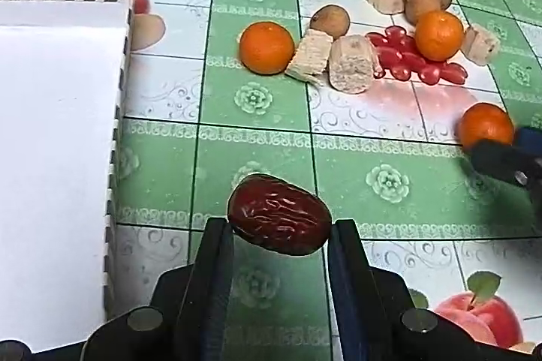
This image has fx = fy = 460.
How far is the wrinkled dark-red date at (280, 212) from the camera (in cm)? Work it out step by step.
Actual span ~ 1.9 cm
Endpoints: (265, 249), (293, 184)
Span in pixels = sqrt((293 - 265)**2 + (249 - 184)**2) = 71 px
Distance from the camera = focal length * actual span / span in pixels = 460 * 1.9 / 71 = 12.3 cm
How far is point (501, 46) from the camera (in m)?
0.330
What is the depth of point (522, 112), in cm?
28.6
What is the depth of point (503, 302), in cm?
19.6
